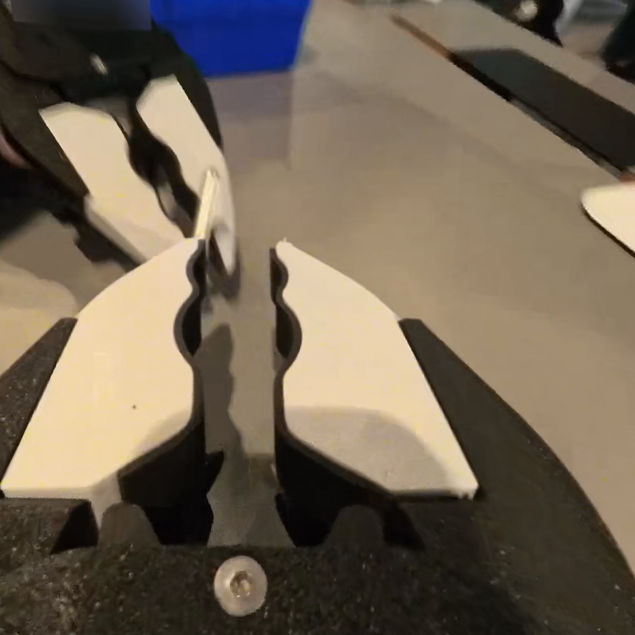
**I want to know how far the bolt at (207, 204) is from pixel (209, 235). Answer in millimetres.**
25 millimetres

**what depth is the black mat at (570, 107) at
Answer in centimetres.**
46.8 centimetres

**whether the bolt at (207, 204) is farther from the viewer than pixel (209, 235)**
no

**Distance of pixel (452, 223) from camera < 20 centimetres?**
no

